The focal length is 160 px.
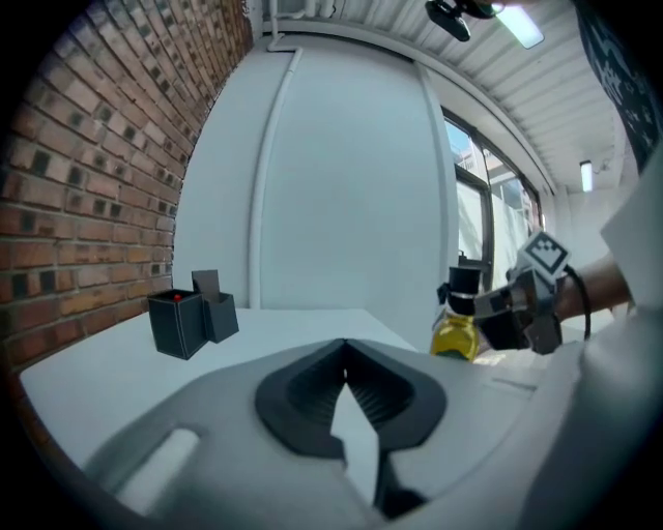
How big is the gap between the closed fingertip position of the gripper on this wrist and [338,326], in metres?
0.37

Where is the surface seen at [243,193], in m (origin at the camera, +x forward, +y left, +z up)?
(0.522, 0.360, 0.270)

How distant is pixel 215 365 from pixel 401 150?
101.8 centimetres

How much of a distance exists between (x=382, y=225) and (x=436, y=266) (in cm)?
35.5

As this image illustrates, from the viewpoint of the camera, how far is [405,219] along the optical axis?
25.80 inches

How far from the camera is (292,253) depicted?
1.884ft

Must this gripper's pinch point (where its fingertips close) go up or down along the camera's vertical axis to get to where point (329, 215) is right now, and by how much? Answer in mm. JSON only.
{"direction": "up", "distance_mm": 237}

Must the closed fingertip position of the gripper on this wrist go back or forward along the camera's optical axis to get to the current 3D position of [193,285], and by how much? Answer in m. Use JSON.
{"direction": "forward", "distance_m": 0.159}

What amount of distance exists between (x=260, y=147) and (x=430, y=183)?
81.3cm

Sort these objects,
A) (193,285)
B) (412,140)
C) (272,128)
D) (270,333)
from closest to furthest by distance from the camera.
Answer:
(193,285) < (270,333) < (272,128) < (412,140)

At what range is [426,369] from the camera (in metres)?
0.06

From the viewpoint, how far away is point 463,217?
1.09m

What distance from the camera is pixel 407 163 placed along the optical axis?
2.134 ft

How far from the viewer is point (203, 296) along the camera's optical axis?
0.912 feet

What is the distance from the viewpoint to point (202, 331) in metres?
0.26

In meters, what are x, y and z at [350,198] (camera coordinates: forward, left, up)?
(0.606, -0.057, 0.263)

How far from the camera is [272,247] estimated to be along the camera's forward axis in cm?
56.0

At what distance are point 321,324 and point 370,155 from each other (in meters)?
0.72

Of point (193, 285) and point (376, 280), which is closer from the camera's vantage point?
point (193, 285)

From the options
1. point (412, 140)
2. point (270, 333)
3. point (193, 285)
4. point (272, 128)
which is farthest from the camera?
point (412, 140)

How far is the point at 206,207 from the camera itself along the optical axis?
0.49 metres

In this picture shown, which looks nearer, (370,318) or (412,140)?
(370,318)

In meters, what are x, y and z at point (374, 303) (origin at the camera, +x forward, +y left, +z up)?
(0.641, -0.161, -0.176)

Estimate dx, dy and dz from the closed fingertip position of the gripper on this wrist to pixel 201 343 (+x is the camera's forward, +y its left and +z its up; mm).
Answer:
(135, 293, -117)

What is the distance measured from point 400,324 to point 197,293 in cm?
75.4

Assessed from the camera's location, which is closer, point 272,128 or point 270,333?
point 270,333

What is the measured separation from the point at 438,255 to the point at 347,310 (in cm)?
52.5
